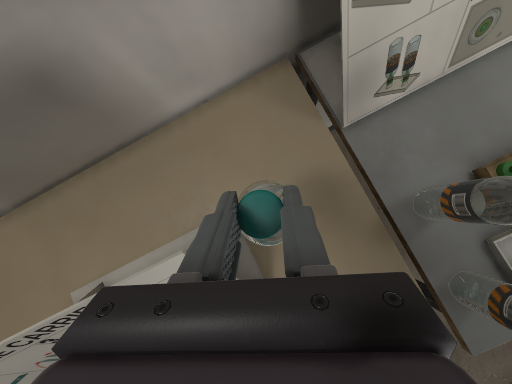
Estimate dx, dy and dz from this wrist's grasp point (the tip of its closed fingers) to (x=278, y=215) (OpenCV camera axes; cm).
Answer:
(1.0, 0.5, -1.6)

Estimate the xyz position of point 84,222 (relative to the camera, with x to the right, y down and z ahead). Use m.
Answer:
(-0.403, 0.072, 0.507)

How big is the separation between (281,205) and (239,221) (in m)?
0.03

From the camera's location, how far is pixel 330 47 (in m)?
0.46

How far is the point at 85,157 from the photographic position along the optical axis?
0.49m

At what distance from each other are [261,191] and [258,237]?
2.9 cm

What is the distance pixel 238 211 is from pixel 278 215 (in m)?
0.03

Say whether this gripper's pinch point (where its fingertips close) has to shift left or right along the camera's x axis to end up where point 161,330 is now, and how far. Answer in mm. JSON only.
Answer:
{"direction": "left", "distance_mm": 28}

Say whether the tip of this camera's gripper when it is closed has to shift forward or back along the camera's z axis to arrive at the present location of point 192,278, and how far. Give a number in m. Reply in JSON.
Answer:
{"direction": "back", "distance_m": 0.073}

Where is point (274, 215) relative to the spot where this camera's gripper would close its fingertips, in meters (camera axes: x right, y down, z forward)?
(0.008, 0.005, -0.016)

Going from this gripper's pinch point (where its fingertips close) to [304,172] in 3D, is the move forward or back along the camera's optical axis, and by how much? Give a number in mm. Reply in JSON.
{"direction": "forward", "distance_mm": 298}

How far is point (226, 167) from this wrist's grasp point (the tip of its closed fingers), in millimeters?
335

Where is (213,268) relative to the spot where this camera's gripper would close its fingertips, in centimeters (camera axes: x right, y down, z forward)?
(-2.1, 2.1, -6.7)

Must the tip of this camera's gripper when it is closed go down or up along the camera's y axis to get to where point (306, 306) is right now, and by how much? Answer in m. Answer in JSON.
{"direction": "down", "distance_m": 0.020}

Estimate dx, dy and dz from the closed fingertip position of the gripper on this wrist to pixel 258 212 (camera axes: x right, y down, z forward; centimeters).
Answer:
(-0.2, 0.4, -1.5)

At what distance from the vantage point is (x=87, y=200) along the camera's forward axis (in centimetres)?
51.1

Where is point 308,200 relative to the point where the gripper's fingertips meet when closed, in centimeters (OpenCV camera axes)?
(10.4, 0.8, 29.3)

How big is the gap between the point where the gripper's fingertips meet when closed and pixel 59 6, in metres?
0.32

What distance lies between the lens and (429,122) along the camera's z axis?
16.87 inches

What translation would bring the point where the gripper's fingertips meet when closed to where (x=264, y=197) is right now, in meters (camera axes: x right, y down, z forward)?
(0.001, -0.006, -0.014)
